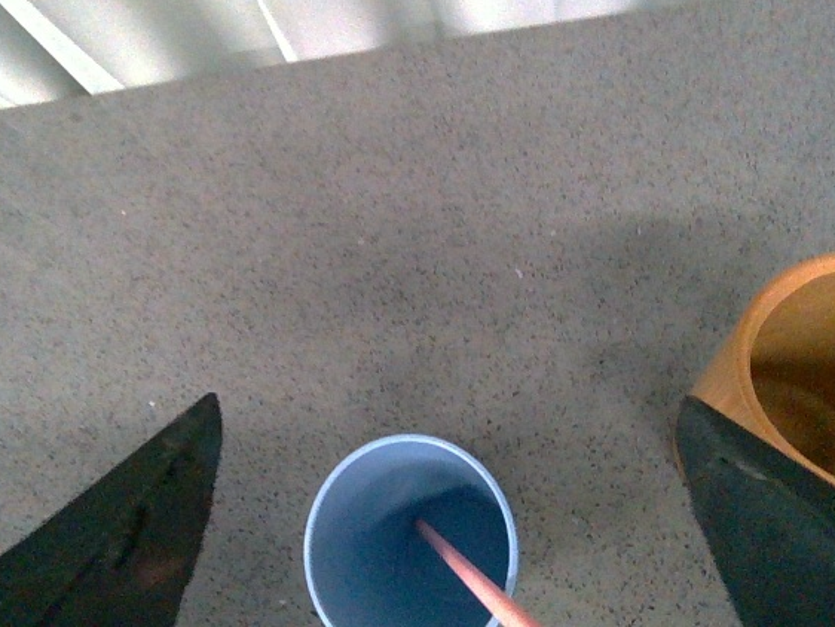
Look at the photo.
Q: What is the full left/right, up/down, forward/back move of the jaws toward the orange-brown wood-grain cylindrical holder at 811,415? (in centimetres) No need to be exact.
A: 18 to the right, 12 down and 13 forward
Q: Distance of the thin straight salmon-pink stick at 498,605 from the gripper fingertips? (in centimetres) No need to be exact. Leave out the unit.
A: 11
